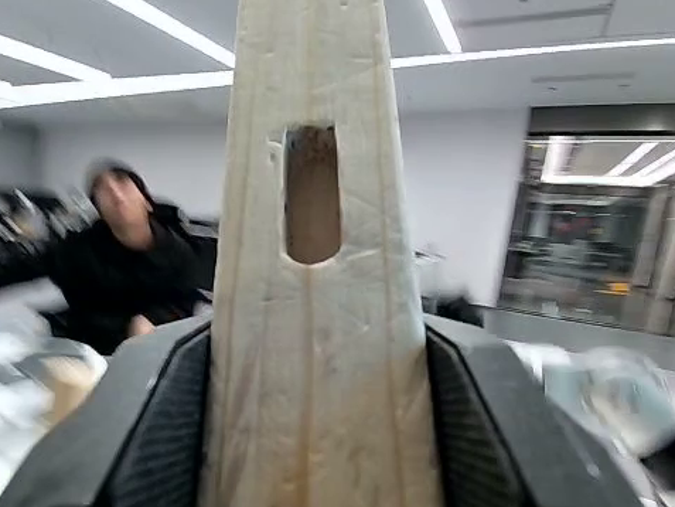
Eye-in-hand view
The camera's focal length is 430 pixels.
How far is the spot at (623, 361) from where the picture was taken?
around 364 millimetres
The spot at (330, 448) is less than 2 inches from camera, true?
nope
